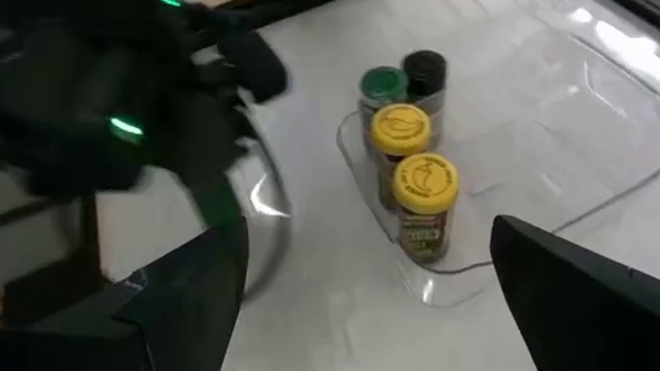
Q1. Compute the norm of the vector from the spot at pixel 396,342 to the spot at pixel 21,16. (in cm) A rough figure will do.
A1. Best guess: 34 cm.

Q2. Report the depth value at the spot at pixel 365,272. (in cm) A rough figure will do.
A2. It's about 41 cm away.

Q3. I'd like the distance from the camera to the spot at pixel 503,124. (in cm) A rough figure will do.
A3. Roughly 48 cm.

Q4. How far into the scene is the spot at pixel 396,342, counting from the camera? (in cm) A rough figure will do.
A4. It's 37 cm away.

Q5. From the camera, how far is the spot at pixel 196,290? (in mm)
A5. The spot at pixel 196,290 sits about 74 mm away.

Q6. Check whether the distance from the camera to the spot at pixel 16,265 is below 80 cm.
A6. No

